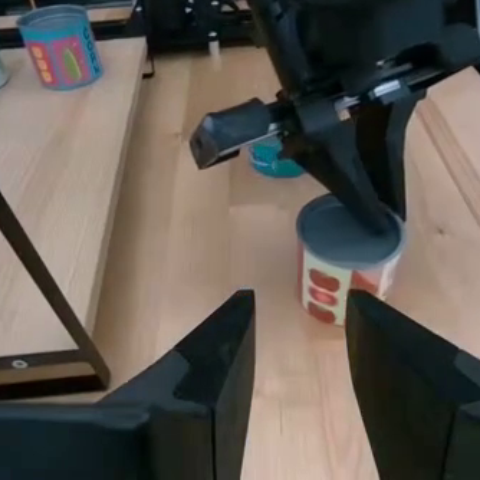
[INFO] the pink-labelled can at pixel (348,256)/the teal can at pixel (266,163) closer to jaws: pink-labelled can
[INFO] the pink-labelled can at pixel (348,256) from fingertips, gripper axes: right by 4.1 cm, then down by 4.9 cm, then forward by 14.1 cm
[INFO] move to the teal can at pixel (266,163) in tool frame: left by 0.2 cm, then down by 3.1 cm, then forward by 29.9 cm
